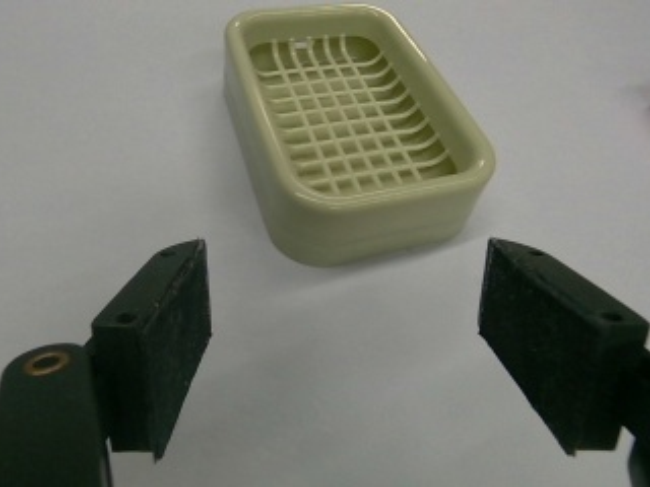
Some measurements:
Need to know how much deeper the point at (47, 41) is than the point at (256, 108).
A: 2.9 centimetres B: 5.5 centimetres
Answer:
B: 5.5 centimetres
Need to know how much deeper the point at (618, 272) is than the point at (634, 327).
A: 11.7 centimetres B: 6.1 centimetres
Answer:
A: 11.7 centimetres
Need to know how much deeper the point at (43, 333) is than the point at (131, 392).
A: 7.0 centimetres B: 12.7 centimetres
Answer:
A: 7.0 centimetres
